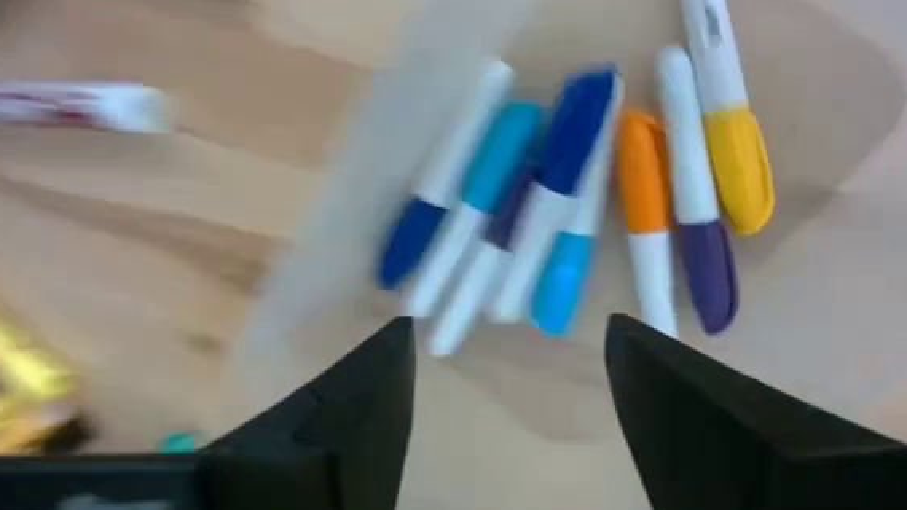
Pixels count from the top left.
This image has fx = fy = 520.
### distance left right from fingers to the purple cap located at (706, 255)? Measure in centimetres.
6.2cm right.

